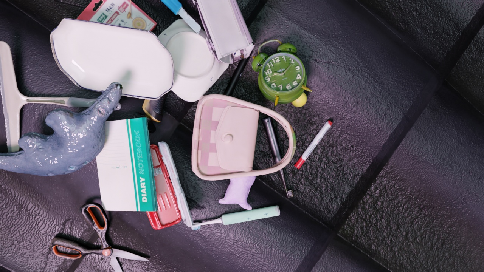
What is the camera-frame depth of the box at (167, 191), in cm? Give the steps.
Edges: (151, 145), (174, 224)
Actual span across the line of sight: about 18.9 cm
Span in pixels = sqrt((174 - 151)^2 + (224 - 145)^2) = 82 px
Focal length: about 350 px
Distance = focal length * actual span / span in pixels = 350 * 18.9 / 82 = 80.7 cm
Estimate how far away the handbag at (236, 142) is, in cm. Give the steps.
Edges: (191, 140), (295, 139)
Actual span across the line of sight: about 23.7 cm
Span in pixels = sqrt((295 - 191)^2 + (140 - 139)^2) = 104 px
Distance = focal length * actual span / span in pixels = 350 * 23.7 / 104 = 79.8 cm
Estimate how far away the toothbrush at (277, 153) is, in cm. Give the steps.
Edges: (266, 117), (288, 197)
Actual span across the line of sight: about 20.6 cm
Span in pixels = sqrt((288 - 266)^2 + (197 - 117)^2) = 83 px
Distance = focal length * actual span / span in pixels = 350 * 20.6 / 83 = 86.9 cm
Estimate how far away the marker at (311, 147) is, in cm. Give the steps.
Edges: (331, 120), (296, 167)
Actual span across the line of sight: about 15.0 cm
Span in pixels = sqrt((331 - 296)^2 + (167 - 120)^2) = 59 px
Distance = focal length * actual span / span in pixels = 350 * 15.0 / 59 = 89.0 cm
